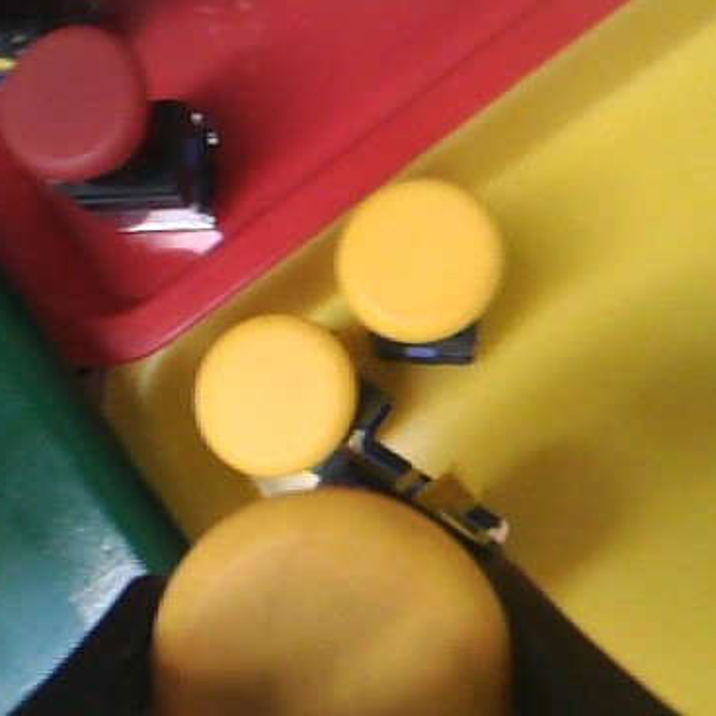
After mirroring the image top-to-bottom, is the red button near (x=73, y=110) on the right or left side?
left
If you kept only the pixel columns with index below width / 2, would the part of the yellow tray near (x=697, y=414) still be visible?
no
